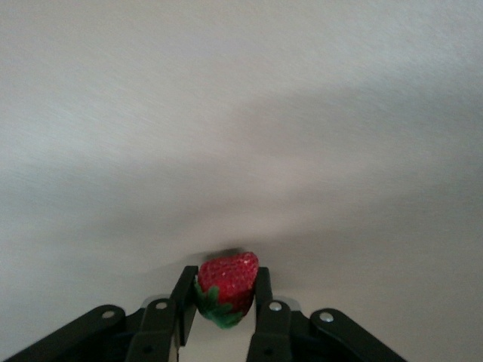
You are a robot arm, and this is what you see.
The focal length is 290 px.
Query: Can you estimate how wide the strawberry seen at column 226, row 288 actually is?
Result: Close to 29 mm.
